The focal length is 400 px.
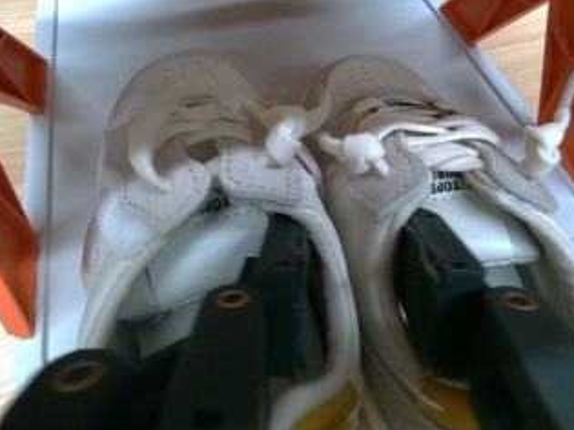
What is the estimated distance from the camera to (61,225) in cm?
16.7

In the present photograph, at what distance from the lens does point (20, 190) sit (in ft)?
0.607

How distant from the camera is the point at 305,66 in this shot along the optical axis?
218 mm

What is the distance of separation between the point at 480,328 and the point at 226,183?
0.063 meters

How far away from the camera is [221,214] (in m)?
0.101

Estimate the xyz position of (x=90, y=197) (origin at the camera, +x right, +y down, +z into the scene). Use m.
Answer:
(-0.083, -0.007, 0.174)

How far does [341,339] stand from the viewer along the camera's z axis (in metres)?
0.084

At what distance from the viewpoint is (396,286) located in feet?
0.297

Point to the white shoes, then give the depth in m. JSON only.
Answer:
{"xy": [328, 188], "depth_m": 0.110}

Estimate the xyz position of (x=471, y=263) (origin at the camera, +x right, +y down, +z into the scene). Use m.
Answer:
(0.036, 0.010, 0.075)

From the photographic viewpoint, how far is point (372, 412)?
0.091 m

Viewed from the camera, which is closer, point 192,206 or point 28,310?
point 192,206

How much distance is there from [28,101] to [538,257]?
0.697 feet

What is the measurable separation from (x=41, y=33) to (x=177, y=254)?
0.669ft

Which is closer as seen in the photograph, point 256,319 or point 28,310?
point 256,319

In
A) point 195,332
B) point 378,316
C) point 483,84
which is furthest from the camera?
point 483,84

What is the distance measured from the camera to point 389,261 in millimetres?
91

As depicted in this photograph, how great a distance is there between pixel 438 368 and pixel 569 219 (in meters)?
0.130
